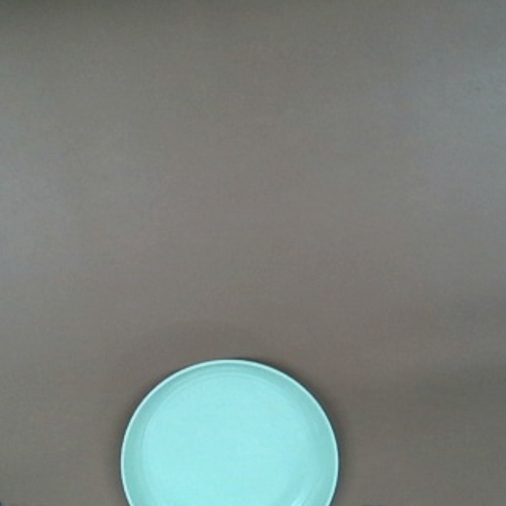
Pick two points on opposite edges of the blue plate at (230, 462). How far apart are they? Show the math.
Actual size ≈ 19.6 cm
Opposite edges: (121, 463), (337, 463)
Size in the image = 337 − 121 = 216 px
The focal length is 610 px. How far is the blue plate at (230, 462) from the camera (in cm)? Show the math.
Distance = focal length × actual size / size in the image = 610 × 19.6 / 216 = 55.4 cm
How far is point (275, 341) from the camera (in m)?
0.562
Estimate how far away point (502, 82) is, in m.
0.532
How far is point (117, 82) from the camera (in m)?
0.534
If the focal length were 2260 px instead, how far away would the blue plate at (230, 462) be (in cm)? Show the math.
Distance = focal length × actual size / size in the image = 2260 × 19.6 / 216 = 205.1 cm
